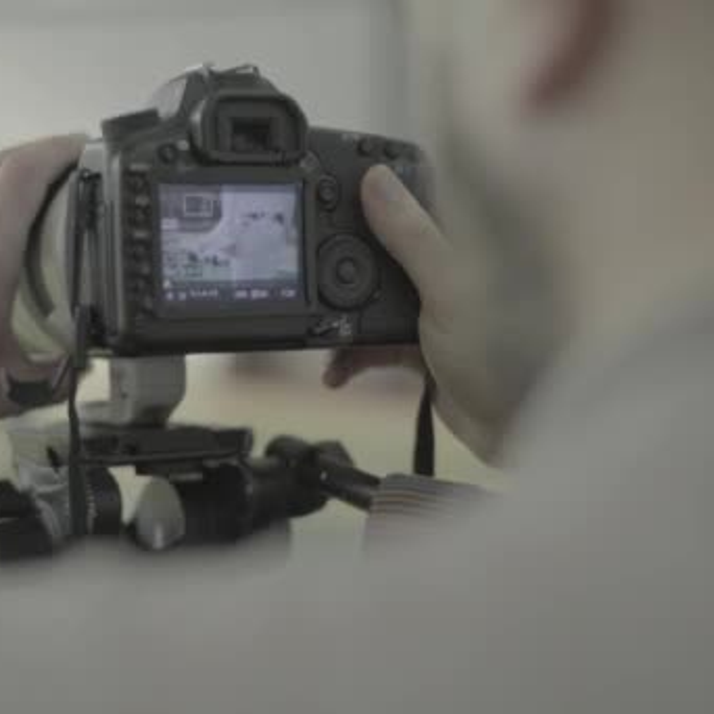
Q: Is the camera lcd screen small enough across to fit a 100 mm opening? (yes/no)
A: Yes.
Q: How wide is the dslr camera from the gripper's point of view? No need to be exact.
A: Best guess: 124 mm.
